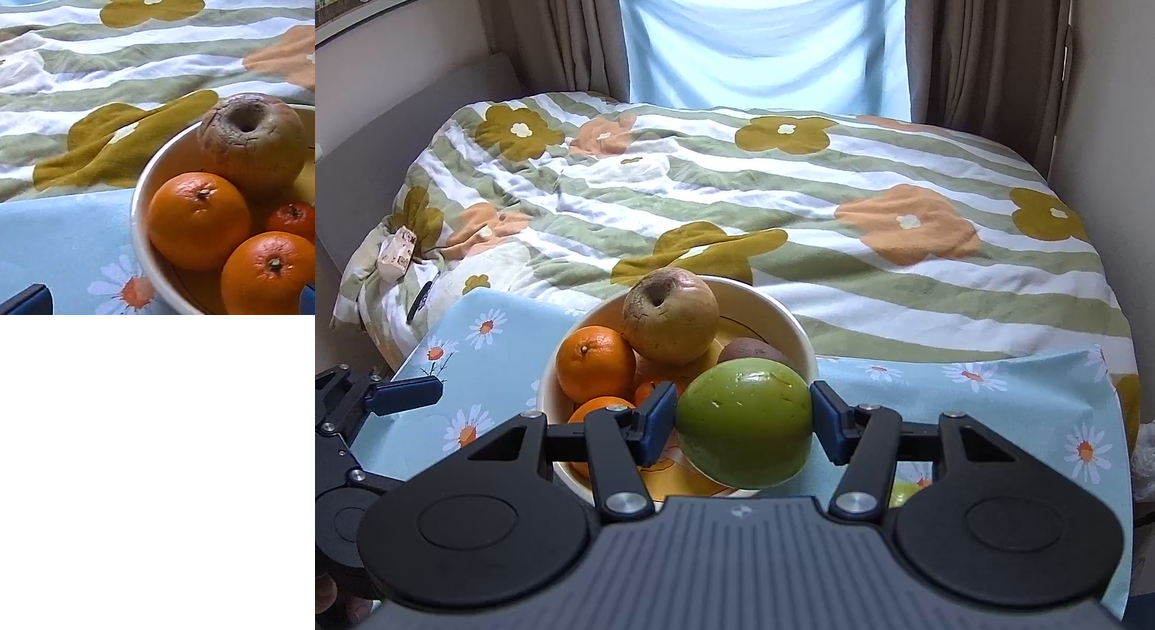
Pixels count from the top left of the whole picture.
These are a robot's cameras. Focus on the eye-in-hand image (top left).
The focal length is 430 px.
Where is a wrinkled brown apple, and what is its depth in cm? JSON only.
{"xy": [252, 144], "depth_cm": 25.3}
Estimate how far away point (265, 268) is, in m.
0.204
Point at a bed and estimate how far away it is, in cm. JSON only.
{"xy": [124, 64], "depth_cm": 83.1}
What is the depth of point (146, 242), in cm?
24.7
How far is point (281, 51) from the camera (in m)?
0.791
